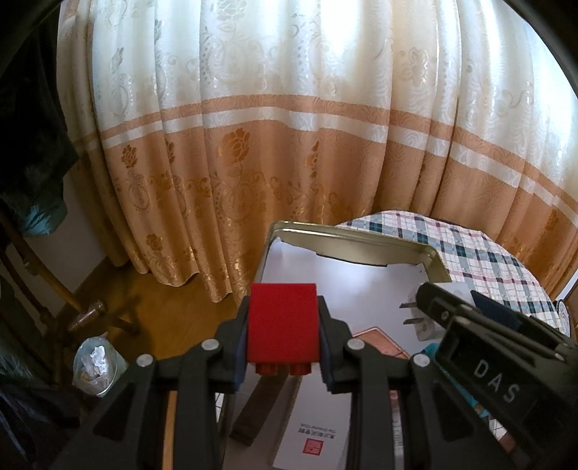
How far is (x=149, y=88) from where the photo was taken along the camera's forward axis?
0.419 metres

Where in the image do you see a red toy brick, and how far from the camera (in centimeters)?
(283, 322), 9.3 centimeters

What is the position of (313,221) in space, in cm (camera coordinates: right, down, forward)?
(7.8, -6.4, 54.8)

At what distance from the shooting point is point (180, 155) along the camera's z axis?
485mm

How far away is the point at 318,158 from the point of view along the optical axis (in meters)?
0.403

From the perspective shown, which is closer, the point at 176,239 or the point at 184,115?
the point at 184,115

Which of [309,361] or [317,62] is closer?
[309,361]

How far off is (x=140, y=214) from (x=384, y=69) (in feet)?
2.690

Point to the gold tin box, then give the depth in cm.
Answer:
[347, 239], 23.8 cm

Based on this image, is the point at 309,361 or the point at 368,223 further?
the point at 368,223

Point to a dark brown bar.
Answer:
(266, 409)

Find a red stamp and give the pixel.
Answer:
[313,446]

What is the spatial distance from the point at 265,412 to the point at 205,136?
19.34 inches

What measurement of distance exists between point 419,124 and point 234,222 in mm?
487

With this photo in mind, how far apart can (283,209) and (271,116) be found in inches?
8.76

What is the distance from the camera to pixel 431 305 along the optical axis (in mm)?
102

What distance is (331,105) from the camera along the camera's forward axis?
0.379 metres

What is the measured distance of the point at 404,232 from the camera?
0.307 metres

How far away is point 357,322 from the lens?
7.55 inches

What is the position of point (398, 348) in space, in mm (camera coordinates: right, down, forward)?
(92, 80, 145)

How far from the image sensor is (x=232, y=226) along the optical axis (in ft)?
1.886
